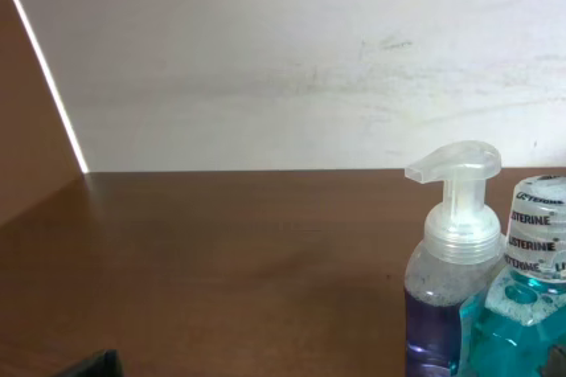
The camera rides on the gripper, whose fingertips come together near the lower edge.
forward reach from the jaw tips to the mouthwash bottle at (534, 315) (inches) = 2.3
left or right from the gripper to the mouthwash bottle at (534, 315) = right
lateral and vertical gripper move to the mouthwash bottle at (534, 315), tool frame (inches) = right 3.0 / down 1.3
